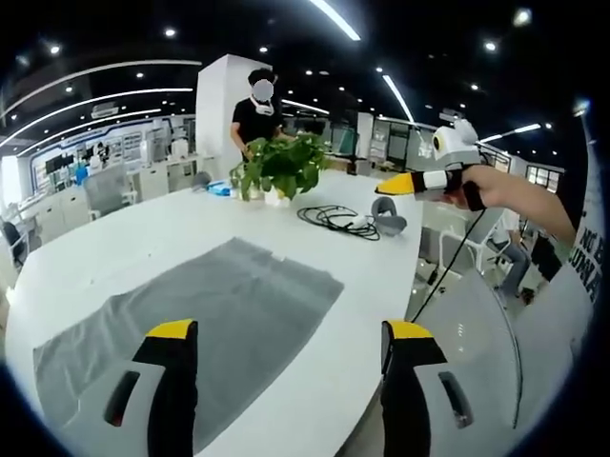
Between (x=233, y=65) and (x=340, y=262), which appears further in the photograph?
(x=233, y=65)

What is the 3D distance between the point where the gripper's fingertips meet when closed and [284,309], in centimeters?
24.5

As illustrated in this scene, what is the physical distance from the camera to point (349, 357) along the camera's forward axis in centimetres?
26.4

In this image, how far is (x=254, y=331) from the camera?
0.987 ft

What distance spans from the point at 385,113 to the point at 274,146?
5871 millimetres

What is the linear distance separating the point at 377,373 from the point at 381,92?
5.506 metres

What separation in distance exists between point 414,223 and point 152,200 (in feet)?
4.260

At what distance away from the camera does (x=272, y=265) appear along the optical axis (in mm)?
472

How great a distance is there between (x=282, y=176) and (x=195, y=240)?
36.5cm

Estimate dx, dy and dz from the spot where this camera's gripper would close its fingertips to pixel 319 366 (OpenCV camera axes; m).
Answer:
(0.035, 0.147, 0.126)

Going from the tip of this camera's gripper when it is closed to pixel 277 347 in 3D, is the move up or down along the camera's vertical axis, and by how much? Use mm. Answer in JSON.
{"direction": "down", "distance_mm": 128}

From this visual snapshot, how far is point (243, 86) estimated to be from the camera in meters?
2.772

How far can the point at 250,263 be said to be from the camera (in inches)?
18.59

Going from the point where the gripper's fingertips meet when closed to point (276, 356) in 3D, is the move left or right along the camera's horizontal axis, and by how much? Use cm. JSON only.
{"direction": "left", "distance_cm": 2.9}

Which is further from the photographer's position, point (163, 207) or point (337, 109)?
point (337, 109)

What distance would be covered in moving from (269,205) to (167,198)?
566mm

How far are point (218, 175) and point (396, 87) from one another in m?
4.288

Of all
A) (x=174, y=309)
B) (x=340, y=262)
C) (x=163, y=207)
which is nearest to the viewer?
(x=174, y=309)

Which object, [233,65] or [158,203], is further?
[233,65]

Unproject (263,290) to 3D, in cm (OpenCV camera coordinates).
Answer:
(-6.9, 11.7, 39.1)

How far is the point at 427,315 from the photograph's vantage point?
281 mm

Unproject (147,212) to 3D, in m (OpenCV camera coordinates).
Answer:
(-0.672, -0.088, 0.718)

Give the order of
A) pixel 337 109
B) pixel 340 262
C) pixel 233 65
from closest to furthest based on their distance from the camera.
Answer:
pixel 340 262
pixel 337 109
pixel 233 65

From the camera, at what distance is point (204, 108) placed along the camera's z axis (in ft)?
9.798

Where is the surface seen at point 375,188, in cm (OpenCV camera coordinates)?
(53.7, -31.0, 131.7)

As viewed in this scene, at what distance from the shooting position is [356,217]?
2.243ft

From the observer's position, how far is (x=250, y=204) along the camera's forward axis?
0.845 metres
